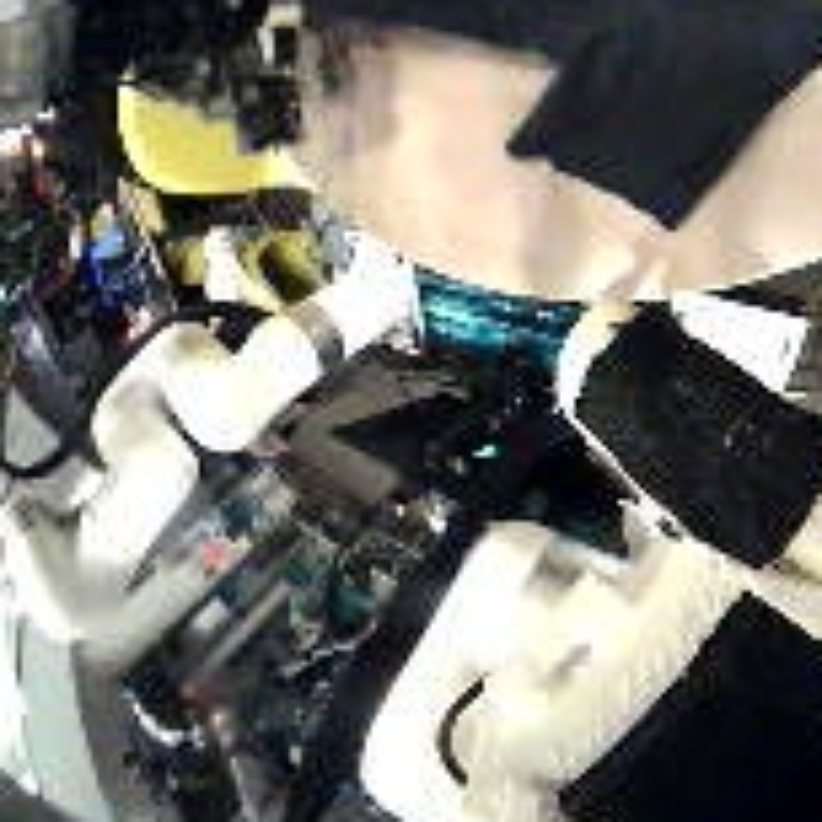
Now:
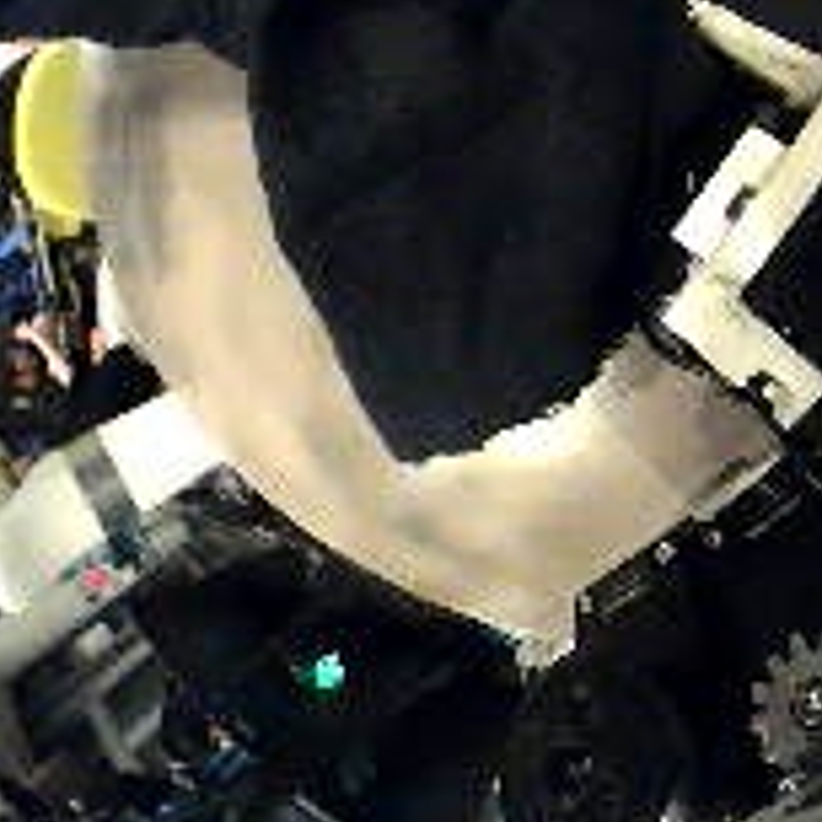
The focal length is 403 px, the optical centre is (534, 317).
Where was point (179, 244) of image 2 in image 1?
[418, 123]
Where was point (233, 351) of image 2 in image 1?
[468, 174]
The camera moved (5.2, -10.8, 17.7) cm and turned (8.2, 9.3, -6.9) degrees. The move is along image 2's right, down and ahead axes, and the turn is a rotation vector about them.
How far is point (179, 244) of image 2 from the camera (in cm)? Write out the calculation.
In image 1: (418, 123)
Lens distortion: too large to triangulate
Estimated depth: about 17.8 cm
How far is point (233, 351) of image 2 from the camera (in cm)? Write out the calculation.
In image 1: (468, 174)
Lens distortion: too large to triangulate
Estimated depth: about 18.0 cm
